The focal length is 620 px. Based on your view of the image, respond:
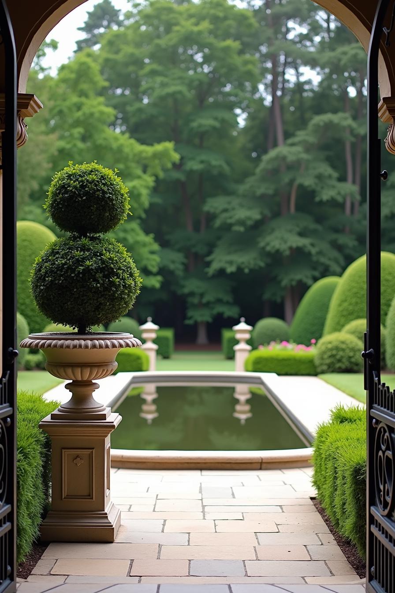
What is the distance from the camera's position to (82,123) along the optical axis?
2092cm

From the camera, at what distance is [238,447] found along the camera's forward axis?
761cm

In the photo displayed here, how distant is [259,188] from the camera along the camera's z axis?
78.1 ft

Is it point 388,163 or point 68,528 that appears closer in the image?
point 68,528

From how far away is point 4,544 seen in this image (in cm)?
308

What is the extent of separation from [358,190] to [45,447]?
2174 centimetres

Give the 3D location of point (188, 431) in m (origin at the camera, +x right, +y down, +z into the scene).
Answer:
(-0.13, 1.87, 8.59)

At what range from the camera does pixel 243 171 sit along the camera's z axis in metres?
27.3

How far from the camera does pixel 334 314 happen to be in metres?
15.5

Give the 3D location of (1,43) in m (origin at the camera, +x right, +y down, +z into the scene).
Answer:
(-1.00, -1.30, 3.18)

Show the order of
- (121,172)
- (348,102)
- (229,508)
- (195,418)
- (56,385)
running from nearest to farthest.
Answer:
(229,508) → (195,418) → (56,385) → (121,172) → (348,102)

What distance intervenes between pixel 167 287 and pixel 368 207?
23.3 m

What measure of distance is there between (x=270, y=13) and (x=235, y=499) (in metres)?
25.2

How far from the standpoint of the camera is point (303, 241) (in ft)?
74.5

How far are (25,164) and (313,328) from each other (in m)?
10.1

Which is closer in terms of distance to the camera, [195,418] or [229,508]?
[229,508]

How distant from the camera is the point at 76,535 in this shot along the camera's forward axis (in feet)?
13.5

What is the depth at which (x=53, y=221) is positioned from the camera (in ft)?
14.8

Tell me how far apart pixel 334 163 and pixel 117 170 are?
75.2 feet

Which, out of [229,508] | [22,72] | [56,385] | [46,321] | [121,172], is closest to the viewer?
[22,72]

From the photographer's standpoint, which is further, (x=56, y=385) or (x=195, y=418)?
(x=56, y=385)

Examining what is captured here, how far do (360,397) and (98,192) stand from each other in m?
7.19

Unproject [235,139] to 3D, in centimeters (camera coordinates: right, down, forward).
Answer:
(170, -705, 2792)
